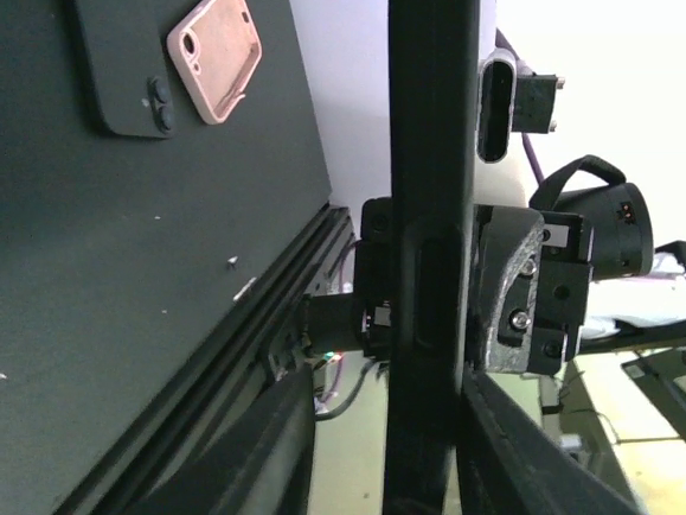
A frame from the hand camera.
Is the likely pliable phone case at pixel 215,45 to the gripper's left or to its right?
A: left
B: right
A
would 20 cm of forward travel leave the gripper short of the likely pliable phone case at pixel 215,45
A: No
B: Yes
B
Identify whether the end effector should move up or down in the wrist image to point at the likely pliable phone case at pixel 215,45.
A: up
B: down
A
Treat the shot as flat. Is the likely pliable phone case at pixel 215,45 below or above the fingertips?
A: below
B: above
B
